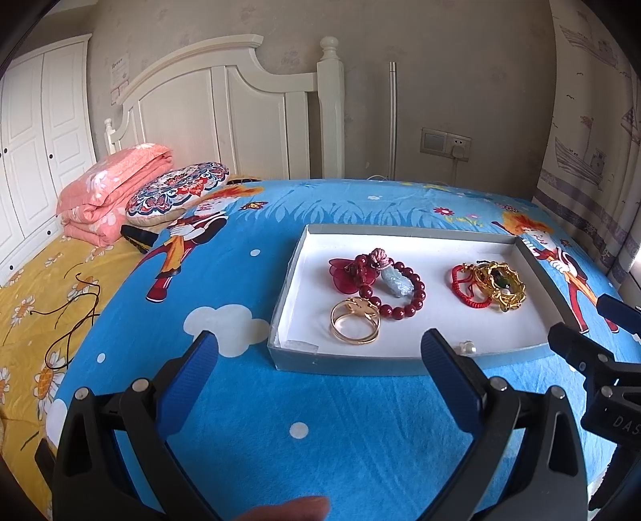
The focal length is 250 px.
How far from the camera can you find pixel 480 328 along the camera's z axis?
189mm

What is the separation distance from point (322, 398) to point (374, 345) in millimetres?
60

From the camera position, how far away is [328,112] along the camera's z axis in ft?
2.247

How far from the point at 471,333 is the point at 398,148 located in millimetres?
731

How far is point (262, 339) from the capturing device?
0.654ft

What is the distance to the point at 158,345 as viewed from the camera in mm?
189

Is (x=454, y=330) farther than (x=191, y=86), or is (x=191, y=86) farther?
(x=191, y=86)

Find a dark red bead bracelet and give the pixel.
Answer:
(401, 297)

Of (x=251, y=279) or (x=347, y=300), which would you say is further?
(x=251, y=279)

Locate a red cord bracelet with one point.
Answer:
(465, 285)

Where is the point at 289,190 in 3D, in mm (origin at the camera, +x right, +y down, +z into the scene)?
(-55, -135, 444)

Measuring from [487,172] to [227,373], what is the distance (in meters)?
0.922

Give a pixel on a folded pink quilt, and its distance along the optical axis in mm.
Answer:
(112, 188), 679 mm

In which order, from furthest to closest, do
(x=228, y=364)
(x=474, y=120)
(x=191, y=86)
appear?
(x=191, y=86)
(x=474, y=120)
(x=228, y=364)

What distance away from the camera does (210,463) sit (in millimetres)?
112

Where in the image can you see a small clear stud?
(467, 347)

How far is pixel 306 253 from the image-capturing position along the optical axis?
0.276 meters

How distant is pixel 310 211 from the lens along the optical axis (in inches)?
15.33

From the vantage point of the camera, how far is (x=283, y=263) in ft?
0.928

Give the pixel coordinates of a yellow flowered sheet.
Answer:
(36,297)

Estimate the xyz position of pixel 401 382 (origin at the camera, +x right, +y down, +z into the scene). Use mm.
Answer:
(61, 88, 161)

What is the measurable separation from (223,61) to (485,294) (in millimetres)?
1064

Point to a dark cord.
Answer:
(68, 333)
